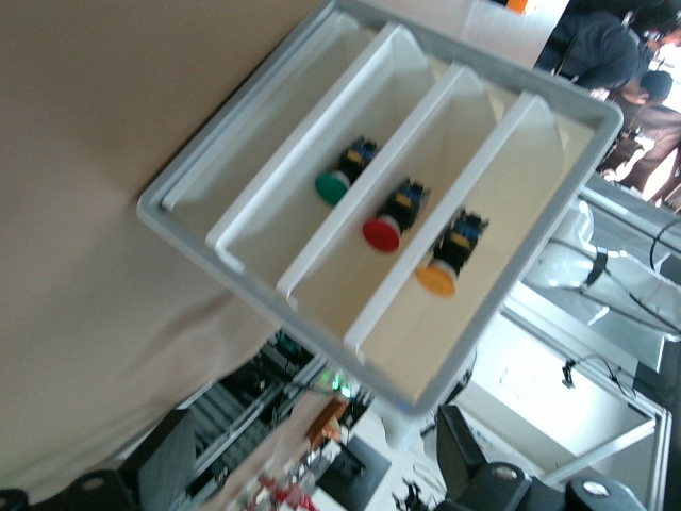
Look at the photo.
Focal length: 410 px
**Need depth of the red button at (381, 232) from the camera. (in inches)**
15.3 in

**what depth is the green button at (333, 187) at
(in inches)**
15.8 in

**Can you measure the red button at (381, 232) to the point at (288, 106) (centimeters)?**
14.3 cm

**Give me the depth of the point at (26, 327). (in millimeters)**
333 mm

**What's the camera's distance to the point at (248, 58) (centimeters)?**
36.1 cm

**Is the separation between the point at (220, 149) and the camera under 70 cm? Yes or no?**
yes

